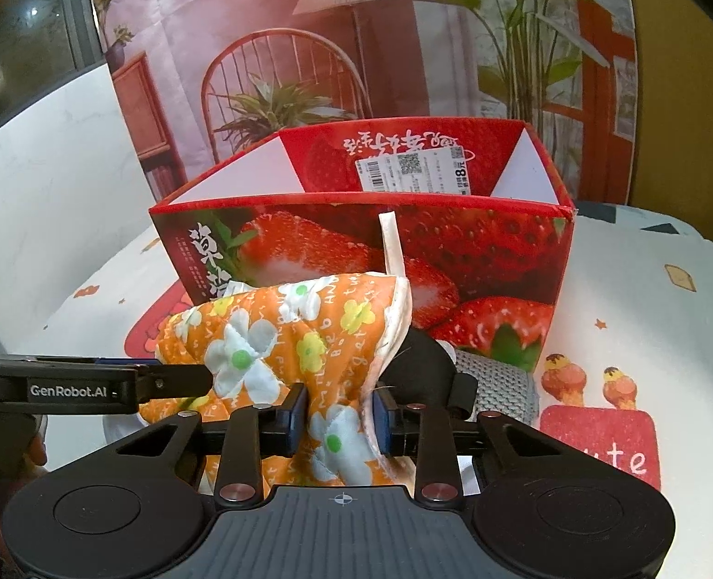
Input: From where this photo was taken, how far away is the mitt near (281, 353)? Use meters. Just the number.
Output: 0.159
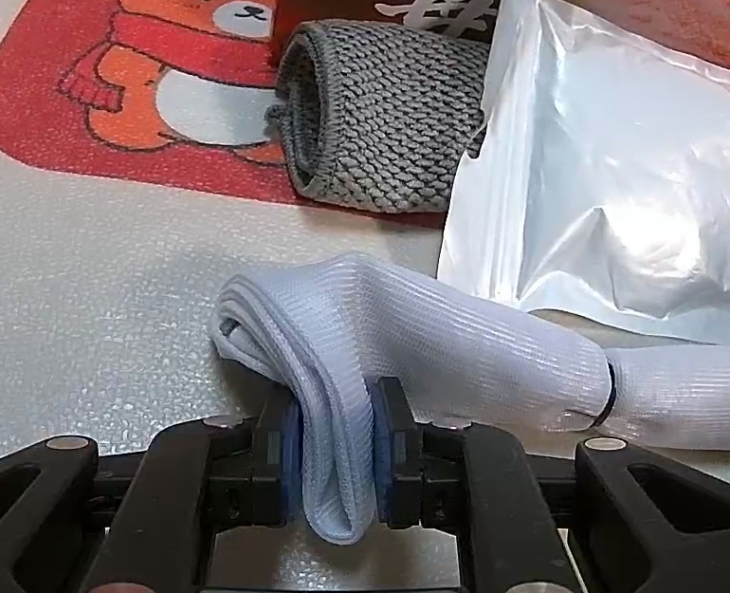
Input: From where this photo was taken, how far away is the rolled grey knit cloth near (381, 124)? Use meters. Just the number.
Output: 0.197
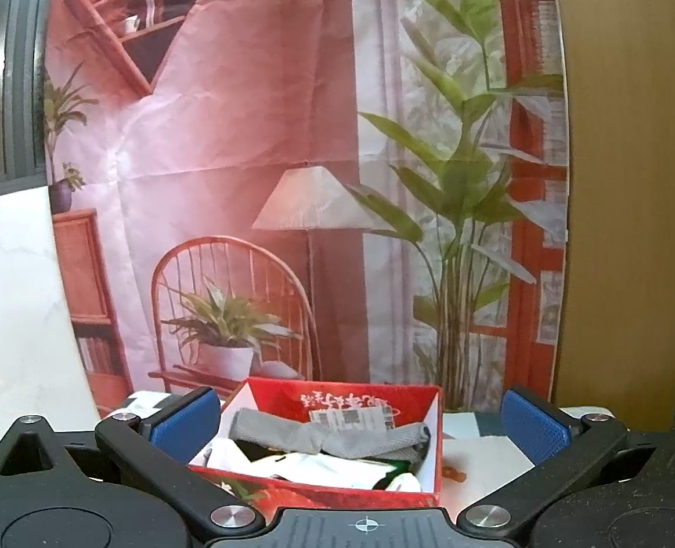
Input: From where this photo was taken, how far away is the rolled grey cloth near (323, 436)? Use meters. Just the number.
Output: 0.578
